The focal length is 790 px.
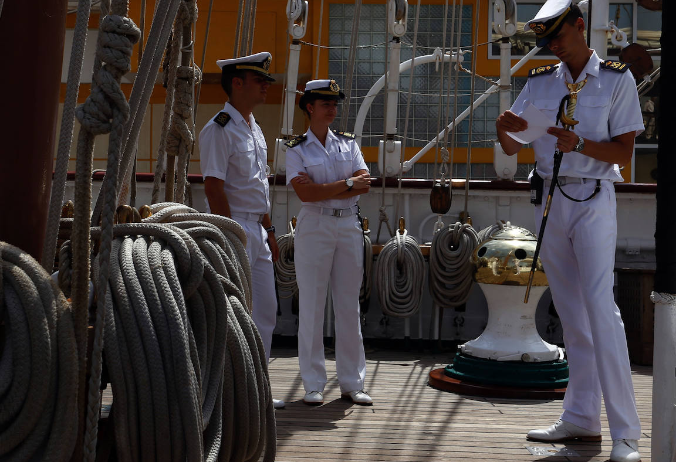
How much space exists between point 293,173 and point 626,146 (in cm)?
151

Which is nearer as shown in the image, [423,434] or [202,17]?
[423,434]

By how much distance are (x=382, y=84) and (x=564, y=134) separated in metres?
4.44

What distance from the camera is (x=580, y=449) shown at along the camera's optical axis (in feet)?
9.84

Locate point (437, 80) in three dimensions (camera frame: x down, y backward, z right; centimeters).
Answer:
(-210, -1118, 139)

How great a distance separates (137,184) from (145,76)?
4.50 m

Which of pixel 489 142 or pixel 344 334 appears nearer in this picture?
pixel 344 334

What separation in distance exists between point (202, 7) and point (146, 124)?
1987mm

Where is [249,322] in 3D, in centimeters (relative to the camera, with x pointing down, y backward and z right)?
(20, -170, -19)

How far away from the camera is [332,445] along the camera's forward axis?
2.94 metres

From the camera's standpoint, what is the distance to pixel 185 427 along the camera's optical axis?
1.31m

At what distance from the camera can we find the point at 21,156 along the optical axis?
67.7 inches

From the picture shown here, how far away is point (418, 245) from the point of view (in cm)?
539

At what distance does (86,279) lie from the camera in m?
1.27

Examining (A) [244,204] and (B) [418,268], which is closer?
(A) [244,204]

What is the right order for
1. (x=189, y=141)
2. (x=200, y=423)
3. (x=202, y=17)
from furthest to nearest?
(x=202, y=17) > (x=189, y=141) > (x=200, y=423)

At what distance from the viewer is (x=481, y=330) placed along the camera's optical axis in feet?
18.5

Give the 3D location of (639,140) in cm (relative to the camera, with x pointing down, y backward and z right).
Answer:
(-129, -1150, 430)

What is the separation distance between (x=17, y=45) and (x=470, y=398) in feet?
9.24

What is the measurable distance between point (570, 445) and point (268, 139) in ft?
32.4

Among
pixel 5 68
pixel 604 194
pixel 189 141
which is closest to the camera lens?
pixel 5 68

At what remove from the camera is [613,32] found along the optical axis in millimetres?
6100

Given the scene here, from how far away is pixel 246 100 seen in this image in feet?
11.9
